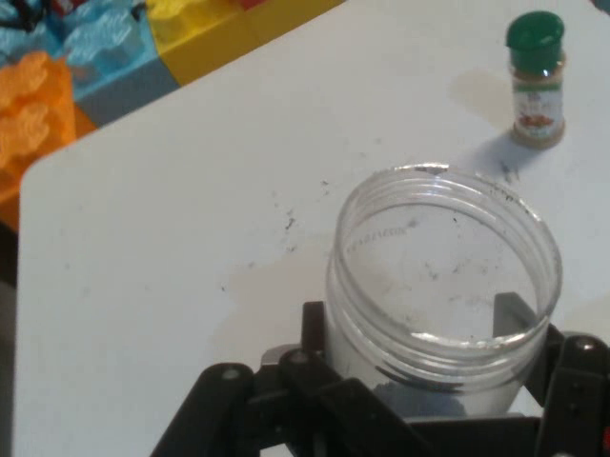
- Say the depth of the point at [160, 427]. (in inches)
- 16.3 inches
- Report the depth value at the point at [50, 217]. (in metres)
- 0.590 metres
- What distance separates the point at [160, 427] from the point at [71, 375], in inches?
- 4.0 inches
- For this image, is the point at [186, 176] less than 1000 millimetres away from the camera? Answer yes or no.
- Yes
